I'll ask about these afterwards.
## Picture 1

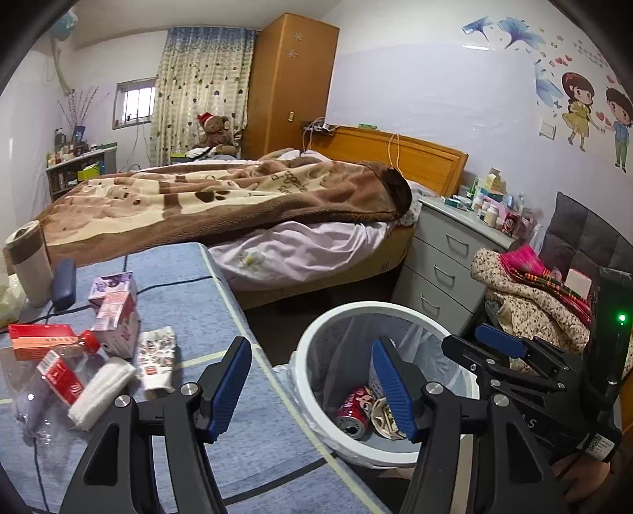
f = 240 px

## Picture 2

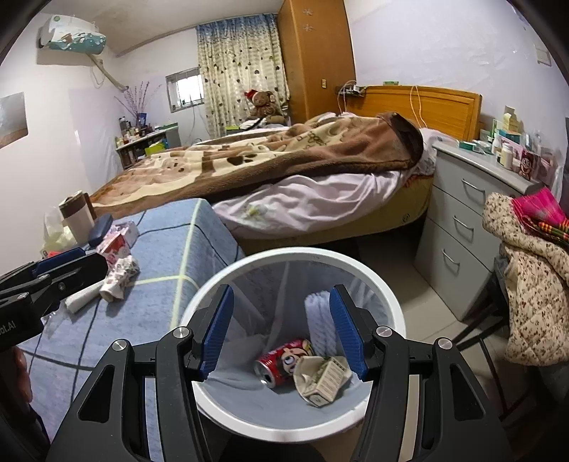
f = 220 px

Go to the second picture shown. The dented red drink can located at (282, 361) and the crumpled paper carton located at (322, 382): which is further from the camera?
The dented red drink can.
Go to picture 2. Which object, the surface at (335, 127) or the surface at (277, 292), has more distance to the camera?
The surface at (335, 127).
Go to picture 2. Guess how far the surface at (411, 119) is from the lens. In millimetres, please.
Around 1008 mm.
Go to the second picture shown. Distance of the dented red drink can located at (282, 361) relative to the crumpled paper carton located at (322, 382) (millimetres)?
Around 63 mm.
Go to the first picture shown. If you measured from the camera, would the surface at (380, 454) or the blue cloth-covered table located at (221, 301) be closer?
The surface at (380, 454).
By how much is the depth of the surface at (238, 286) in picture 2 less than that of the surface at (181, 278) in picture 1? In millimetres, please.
57 mm.
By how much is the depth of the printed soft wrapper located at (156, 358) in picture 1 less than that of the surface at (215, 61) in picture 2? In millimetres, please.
1697 mm.
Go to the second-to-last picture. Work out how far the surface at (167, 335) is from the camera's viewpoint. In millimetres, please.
Around 218 mm.
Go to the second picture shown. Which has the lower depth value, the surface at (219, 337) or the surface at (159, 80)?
The surface at (219, 337).
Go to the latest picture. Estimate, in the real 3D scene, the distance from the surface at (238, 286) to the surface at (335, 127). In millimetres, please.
Around 884 mm.
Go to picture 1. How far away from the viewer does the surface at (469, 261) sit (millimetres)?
Around 722 mm.
